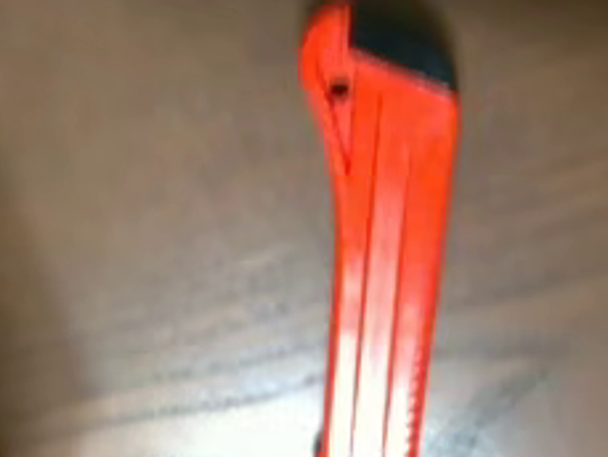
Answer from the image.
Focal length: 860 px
Please report the distance between the lens and the point at <229, 49>. (Unit: millimeters)
roughly 211 millimeters
What's the z-distance of the point at <136, 290> from the camera in millimeters?
roughly 222 millimeters
How far does the camera sit from the point at <442, 70> in millimeters?
roughly 204 millimeters
If I'm looking through this camera, how far away is the point at <343, 102> in millimeters?
roughly 201 millimeters
What distance is the point at <86, 421> from the camera at in millimeters?
roughly 228 millimeters
Tell me how far it is between the point at <442, 70> and the point at <410, 211>. (Unit: millimeters)
roughly 34 millimeters
